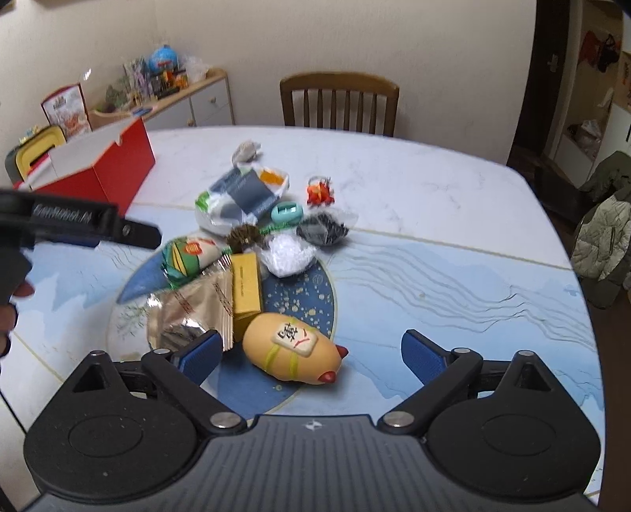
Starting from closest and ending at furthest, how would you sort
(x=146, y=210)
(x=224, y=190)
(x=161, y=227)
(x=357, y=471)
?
(x=357, y=471) → (x=224, y=190) → (x=161, y=227) → (x=146, y=210)

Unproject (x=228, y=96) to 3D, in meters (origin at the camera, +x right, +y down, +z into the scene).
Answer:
(-0.387, -0.776, 1.175)

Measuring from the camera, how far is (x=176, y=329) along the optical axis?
0.218 meters

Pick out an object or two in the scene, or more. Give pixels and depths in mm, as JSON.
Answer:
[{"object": "foil packet", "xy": [190, 304], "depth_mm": 238}, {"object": "yellow box", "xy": [245, 284], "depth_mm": 262}, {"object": "yellow sausage-shaped toy", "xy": [294, 349], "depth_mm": 202}, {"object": "sideboard", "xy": [178, 103], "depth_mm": 864}]

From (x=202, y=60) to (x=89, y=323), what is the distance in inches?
51.43

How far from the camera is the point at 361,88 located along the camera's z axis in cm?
94.8

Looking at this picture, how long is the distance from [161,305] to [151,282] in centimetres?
7.3

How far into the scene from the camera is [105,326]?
0.266 metres

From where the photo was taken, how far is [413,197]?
0.403 meters

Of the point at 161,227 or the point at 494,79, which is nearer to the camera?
the point at 161,227

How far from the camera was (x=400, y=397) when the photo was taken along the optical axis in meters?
0.216

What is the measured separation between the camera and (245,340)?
219 mm

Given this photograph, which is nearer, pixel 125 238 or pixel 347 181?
pixel 125 238

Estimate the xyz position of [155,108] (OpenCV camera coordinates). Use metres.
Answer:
(-0.525, -0.518, 0.788)

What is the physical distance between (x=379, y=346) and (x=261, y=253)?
0.150 metres

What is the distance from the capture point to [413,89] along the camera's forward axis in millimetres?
1000

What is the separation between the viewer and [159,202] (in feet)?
1.398

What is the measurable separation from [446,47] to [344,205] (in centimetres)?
99.5
